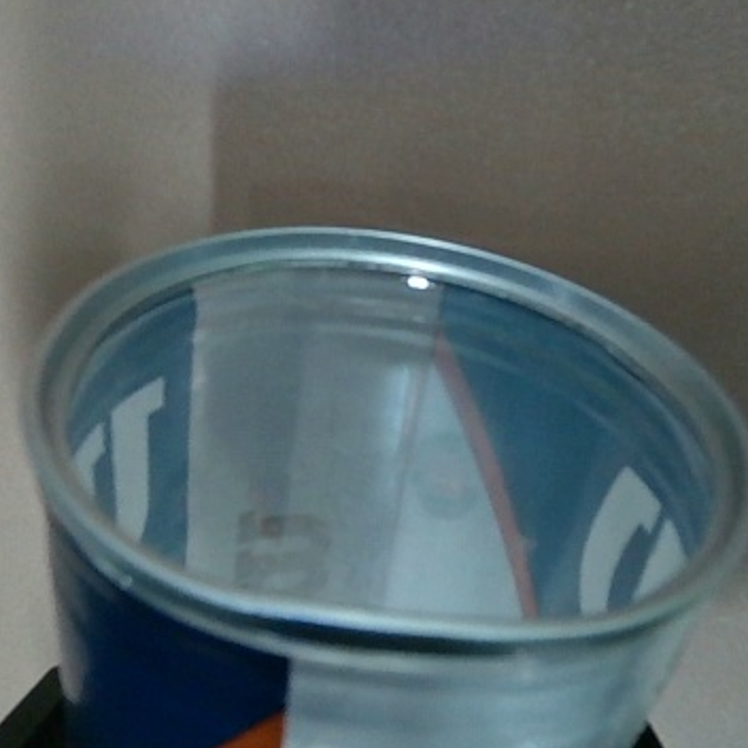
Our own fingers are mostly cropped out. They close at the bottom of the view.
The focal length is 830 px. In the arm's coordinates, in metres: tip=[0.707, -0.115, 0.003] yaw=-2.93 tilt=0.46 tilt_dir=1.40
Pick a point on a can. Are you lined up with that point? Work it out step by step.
Can: pixel (400, 511)
Spot straight below the gripper: (347, 690)
Error right in the picture ≈ 0.014 m
Error up in the picture ≈ 0.054 m
Picture right, in the arm's axes = (cos(yaw), sin(yaw)) = (cos(-2.93), sin(-2.93)) = (-0.978, -0.210)
Picture up, in the arm's axes = (-sin(yaw), cos(yaw)) = (0.210, -0.978)
Move = error right × picture right + error up × picture up = 0.014 × (-0.978, -0.210) + 0.054 × (0.210, -0.978) = (-0.002, -0.056) m
Target = tip + move = (0.707, -0.115) + (-0.002, -0.056) = (0.705, -0.171) m
Length of the move = √((-0.002)² + (-0.056)²) = 0.056 m
Lined up (within 0.02 m)? 0.056 ≥ 0.02, so no
